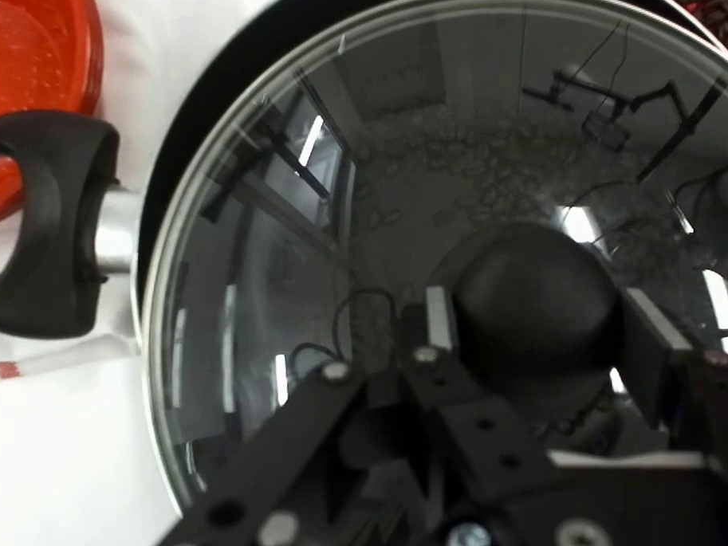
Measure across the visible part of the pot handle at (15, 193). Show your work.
True size ≈ 8.2 cm
Edge pixels: (1, 332), (24, 111)
Size in the image = √((24 - 1)² + (332 - 111)²) = 222 px
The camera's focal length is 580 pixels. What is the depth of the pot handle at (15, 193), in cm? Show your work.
Distance from the camera = focal length · true size / size in the image = 580 · 8.2 / 222 = 21.4 cm
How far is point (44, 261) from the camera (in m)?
0.212
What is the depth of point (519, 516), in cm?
7.5
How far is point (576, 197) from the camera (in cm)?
22.0
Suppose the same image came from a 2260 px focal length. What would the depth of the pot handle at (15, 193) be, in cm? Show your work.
Distance from the camera = focal length · true size / size in the image = 2260 · 8.2 / 222 = 83.5 cm
